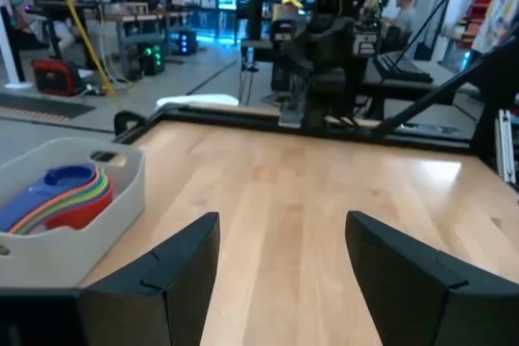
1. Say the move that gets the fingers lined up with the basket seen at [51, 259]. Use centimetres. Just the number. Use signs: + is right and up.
[-19.0, -10.6]
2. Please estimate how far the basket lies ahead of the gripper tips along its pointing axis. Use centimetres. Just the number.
13.3
